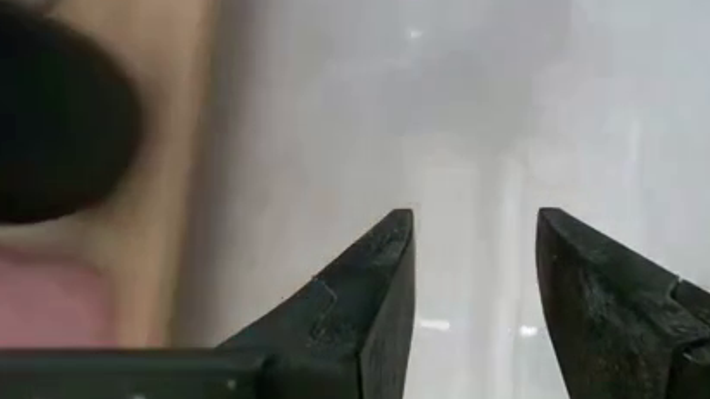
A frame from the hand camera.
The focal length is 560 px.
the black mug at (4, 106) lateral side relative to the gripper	left
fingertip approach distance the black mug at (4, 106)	11.4 cm
